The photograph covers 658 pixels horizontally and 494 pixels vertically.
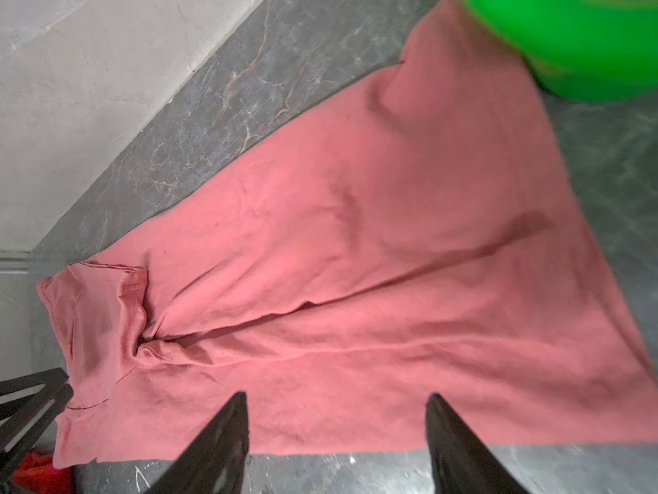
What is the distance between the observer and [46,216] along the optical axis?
1.703 feet

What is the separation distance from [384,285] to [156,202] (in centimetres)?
29.9

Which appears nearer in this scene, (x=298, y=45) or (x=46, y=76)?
(x=298, y=45)

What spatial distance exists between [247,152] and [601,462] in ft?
0.946

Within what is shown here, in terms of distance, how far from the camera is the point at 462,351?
156 millimetres

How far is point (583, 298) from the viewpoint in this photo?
12.3 cm

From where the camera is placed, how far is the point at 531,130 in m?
0.139

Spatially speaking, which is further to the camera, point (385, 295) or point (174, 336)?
point (174, 336)

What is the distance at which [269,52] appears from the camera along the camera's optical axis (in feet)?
0.839

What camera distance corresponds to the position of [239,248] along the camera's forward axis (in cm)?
25.4

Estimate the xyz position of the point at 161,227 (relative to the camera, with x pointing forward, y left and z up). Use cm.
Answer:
(31.1, 18.4, 2.0)

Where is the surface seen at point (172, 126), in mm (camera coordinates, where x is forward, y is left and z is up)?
(330, 182, 132)

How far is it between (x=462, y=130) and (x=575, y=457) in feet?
0.556

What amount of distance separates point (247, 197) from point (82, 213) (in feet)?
1.216

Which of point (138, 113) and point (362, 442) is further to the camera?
point (138, 113)

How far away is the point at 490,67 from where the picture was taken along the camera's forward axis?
148 mm

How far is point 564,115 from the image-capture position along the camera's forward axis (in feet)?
0.468

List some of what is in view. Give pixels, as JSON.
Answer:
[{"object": "green mesh basket", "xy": [644, 42]}]
